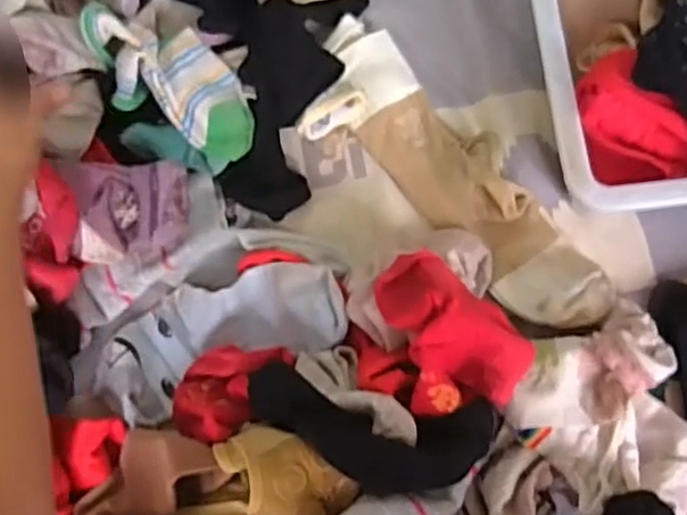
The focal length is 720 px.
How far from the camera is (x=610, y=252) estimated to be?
560 millimetres

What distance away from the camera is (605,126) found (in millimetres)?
478

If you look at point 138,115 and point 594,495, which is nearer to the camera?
point 594,495

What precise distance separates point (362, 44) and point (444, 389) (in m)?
0.291

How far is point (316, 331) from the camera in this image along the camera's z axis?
0.524 meters

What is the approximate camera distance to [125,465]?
0.511m

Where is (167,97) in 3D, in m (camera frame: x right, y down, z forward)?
(-0.129, -0.117, 0.554)

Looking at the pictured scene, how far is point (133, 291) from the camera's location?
57.0 centimetres

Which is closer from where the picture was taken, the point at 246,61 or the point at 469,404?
the point at 469,404

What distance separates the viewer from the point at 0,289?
401 mm

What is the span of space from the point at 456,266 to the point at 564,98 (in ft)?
0.456

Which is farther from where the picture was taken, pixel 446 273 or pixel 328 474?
pixel 446 273

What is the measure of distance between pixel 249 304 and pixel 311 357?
0.215 ft

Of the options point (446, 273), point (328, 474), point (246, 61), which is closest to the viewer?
point (328, 474)

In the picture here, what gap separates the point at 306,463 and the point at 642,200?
0.277 metres

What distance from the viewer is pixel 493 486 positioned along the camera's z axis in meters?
0.480

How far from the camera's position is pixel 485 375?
471 mm

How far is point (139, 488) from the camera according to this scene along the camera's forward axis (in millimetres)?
493

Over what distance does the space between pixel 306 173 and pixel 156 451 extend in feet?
0.820

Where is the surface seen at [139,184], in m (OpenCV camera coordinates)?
(-0.147, -0.051, 0.538)

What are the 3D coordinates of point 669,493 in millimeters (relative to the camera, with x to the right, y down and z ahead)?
(223, 162, 470)

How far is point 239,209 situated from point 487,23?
0.259 meters

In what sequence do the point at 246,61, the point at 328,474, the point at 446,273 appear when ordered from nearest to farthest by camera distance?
the point at 328,474 → the point at 446,273 → the point at 246,61
